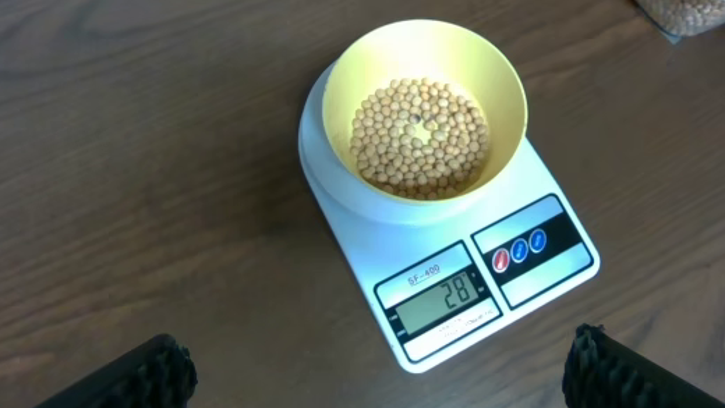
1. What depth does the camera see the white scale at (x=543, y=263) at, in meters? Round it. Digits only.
0.30
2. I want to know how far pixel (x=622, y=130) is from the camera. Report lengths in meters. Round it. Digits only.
0.34
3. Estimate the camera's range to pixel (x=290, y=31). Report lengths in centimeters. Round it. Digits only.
38
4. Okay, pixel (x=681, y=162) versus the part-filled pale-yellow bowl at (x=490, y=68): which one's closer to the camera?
part-filled pale-yellow bowl at (x=490, y=68)
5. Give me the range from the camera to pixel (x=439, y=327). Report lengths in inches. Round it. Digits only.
11
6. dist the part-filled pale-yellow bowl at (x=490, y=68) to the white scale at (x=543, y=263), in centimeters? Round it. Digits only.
13
